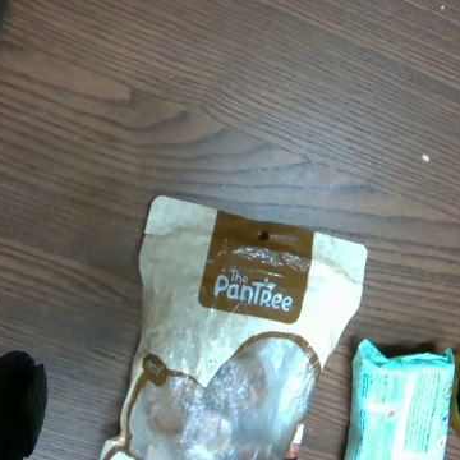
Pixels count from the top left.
**Question:** In the left-right direction, how far is the packet located at column 404, row 385 from the fingers? A rough figure will do. Don't use digits.
**Answer:** one hundred sixteen millimetres right

**Question:** teleop check: sideways distance from claw to the Pantree pouch located at column 253, row 283? A rough figure will do. Don't use digits.
**Answer:** ten millimetres right

**Question:** Tool tip moves 80 millimetres along its heading. Still short of the packet located at column 404, row 385 afterwards? Return a boolean.
**Answer:** true

**Question:** Tell me whether the jaws would still fall short of the Pantree pouch located at column 253, row 283 once pushed 380 millimetres along their axis. Return a boolean.
**Answer:** false

